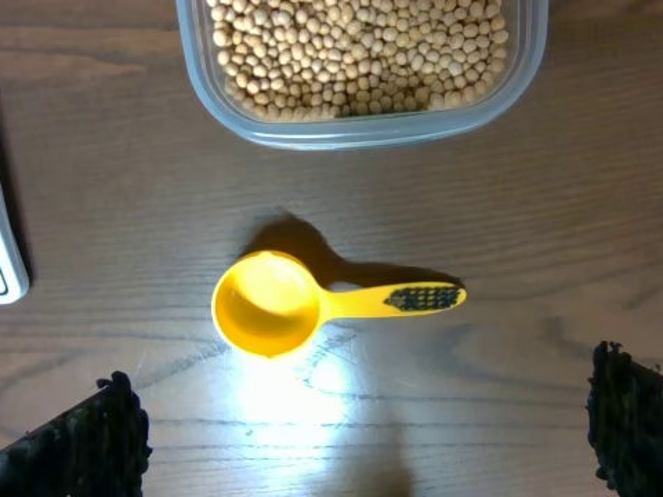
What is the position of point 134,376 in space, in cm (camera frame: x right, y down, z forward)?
(-13.8, 9.0, 32.1)

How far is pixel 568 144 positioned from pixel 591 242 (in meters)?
0.064

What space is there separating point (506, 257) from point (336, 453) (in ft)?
0.600

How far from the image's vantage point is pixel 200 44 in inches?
8.00

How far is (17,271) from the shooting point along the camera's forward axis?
29.7 cm

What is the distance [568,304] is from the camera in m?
0.285

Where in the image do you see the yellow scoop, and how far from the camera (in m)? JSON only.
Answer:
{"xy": [315, 300], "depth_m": 0.275}

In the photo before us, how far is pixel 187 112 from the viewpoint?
0.279 metres

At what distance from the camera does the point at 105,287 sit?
30.8cm

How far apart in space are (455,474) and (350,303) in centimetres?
15.7

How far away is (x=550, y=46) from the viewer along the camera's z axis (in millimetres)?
253

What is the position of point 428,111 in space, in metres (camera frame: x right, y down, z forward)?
(0.049, -0.069, 0.221)

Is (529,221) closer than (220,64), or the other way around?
(220,64)

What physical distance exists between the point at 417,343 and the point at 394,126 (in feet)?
0.512

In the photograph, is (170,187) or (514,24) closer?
(514,24)

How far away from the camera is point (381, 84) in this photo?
0.751ft

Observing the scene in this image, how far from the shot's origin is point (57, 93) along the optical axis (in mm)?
282

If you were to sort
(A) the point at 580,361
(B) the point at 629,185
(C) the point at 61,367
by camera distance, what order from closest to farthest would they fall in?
(B) the point at 629,185 → (A) the point at 580,361 → (C) the point at 61,367
